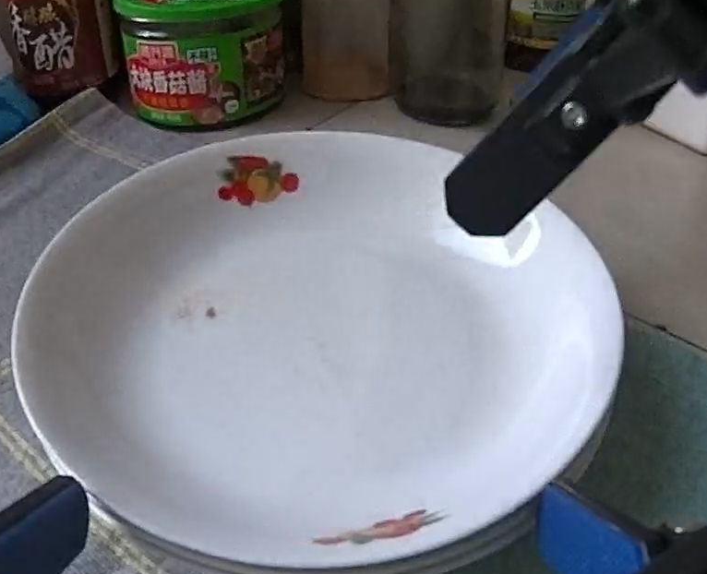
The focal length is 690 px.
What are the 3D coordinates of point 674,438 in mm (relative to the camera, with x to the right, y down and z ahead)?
(107, 49, 206)

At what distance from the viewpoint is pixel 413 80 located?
37.5 centimetres

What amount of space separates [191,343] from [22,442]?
67 millimetres

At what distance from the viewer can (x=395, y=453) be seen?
186mm

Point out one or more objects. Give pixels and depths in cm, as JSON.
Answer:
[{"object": "green-lidded jar", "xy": [202, 46], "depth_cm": 34.6}]

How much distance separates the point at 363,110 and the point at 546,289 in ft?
0.728

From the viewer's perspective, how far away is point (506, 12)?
14.01 inches

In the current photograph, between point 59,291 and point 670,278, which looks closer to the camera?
point 59,291

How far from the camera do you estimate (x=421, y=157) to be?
0.798 ft

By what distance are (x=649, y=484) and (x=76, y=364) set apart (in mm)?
176

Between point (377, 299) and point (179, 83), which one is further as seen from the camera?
point (179, 83)

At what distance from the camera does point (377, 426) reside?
19.4cm

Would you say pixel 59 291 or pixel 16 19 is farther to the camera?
pixel 16 19

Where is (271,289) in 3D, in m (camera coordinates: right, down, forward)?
(-0.028, 0.001, 0.231)

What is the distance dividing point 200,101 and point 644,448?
0.286 metres

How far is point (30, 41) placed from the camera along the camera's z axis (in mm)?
364

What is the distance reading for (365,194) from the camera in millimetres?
249

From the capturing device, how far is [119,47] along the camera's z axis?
0.401 metres
